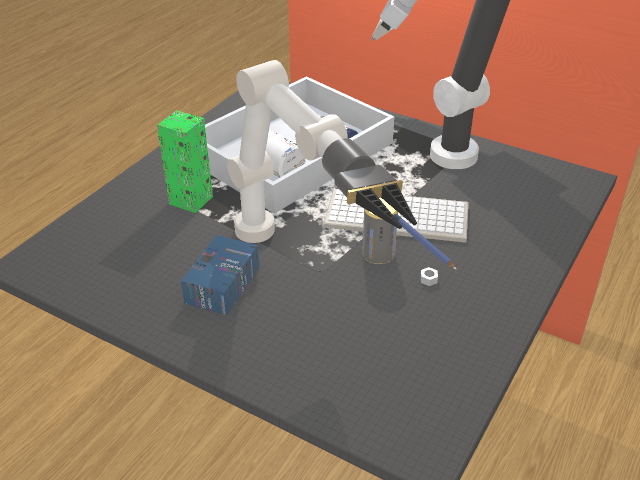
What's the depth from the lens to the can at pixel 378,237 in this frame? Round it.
approx. 5 ft
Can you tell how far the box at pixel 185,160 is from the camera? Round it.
approx. 5 ft
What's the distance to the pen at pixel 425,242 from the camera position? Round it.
approx. 4 ft
